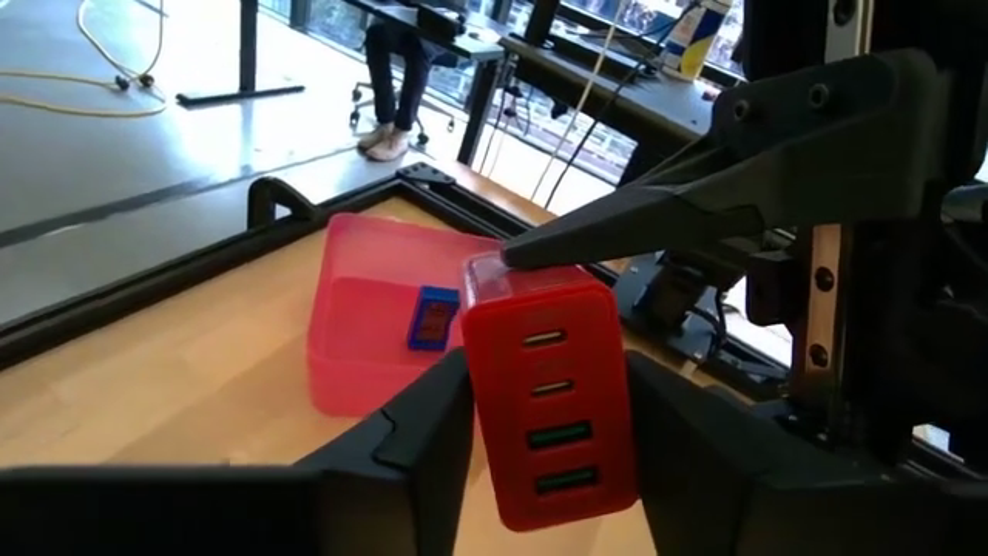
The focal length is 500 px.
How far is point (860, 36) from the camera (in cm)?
10.8
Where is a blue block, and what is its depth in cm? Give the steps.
Location: (434, 315)
Opposite edges: (414, 314), (449, 323)
Size in the image = √((449 − 414)² + (323 − 314)²) = 36 px
Actual size ≈ 3.2 cm
Depth = focal length × actual size / size in the image = 500 × 3.2 / 36 = 44.4 cm
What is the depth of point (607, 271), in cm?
62.4
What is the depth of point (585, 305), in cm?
8.6
